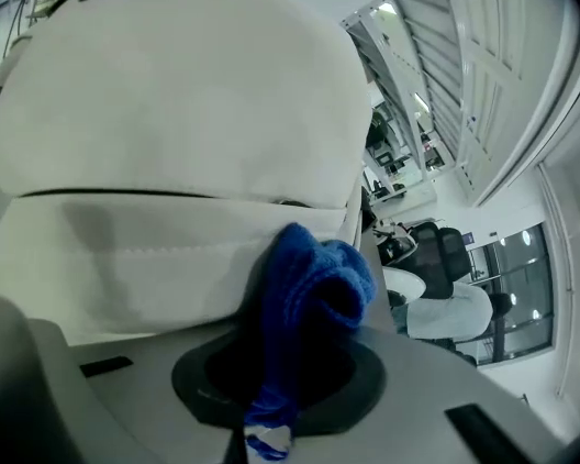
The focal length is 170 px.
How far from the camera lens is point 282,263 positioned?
9.1 cm

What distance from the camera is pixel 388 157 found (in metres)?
1.343

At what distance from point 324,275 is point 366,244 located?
0.392 meters

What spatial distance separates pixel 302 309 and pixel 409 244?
1.051 m

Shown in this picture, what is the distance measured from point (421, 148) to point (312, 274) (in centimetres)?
161.1

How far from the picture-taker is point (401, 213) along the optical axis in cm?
436.7

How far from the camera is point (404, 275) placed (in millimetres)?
630

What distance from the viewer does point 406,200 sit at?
161.23 inches

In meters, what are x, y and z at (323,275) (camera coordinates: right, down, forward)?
(0.018, 0.023, 0.085)

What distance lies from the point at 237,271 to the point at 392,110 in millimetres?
1928

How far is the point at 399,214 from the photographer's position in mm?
4421

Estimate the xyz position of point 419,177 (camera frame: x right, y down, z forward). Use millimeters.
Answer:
(3634, -1513, 3874)

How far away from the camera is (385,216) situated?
14.840 feet

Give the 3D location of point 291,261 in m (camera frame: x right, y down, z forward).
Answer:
(0.001, 0.016, 0.090)

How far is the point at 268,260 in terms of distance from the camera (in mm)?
95

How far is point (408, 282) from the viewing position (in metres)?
0.626

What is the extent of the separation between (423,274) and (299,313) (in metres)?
1.165
